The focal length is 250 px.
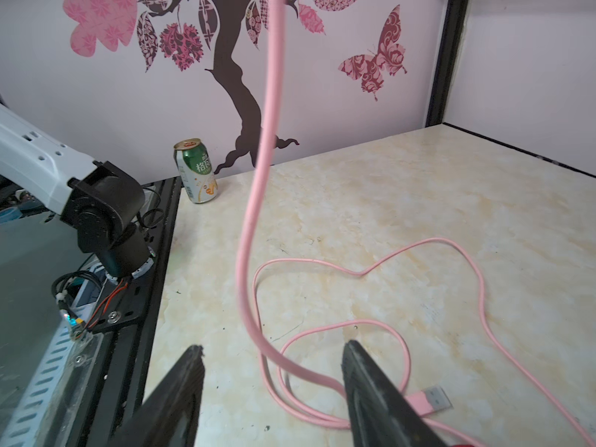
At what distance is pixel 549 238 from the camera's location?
367mm

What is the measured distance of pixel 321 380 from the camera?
0.241 metres

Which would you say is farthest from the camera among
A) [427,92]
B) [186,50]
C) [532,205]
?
[427,92]

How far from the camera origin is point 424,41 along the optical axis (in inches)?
25.44

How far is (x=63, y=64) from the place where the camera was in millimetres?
440

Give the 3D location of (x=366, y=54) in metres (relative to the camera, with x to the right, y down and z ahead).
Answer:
(0.165, -0.390, 0.620)

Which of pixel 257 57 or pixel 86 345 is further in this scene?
pixel 257 57

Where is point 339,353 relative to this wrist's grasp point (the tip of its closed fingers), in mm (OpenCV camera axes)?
(52, 78, 172)

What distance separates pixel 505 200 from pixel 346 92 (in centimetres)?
41.1

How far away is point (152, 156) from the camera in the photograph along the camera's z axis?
0.583 metres

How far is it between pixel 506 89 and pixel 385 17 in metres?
0.303

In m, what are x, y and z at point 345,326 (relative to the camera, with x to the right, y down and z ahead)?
(0.050, 0.106, 0.290)

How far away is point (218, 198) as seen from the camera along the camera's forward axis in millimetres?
523

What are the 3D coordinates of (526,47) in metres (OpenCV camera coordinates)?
(0.446, -0.327, 0.531)

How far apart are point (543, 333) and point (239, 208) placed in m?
0.430

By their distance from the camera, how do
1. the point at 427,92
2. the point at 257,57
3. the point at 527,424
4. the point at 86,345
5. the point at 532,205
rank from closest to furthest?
the point at 527,424 → the point at 86,345 → the point at 532,205 → the point at 257,57 → the point at 427,92

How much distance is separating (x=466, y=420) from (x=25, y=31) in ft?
2.691

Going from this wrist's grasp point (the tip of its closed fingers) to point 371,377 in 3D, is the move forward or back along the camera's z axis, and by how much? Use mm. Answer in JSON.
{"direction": "back", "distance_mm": 19}

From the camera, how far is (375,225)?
16.36 inches

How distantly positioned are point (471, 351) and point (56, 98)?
78.6 centimetres

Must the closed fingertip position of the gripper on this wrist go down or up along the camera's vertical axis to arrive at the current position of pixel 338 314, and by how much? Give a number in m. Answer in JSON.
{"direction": "down", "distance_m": 0.051}

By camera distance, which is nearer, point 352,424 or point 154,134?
point 352,424

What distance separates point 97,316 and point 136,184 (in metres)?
0.167

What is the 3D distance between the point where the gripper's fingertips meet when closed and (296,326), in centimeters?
20.6

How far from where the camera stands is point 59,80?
17.71 inches

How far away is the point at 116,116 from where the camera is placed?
51.6 centimetres

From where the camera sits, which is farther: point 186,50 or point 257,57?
point 257,57
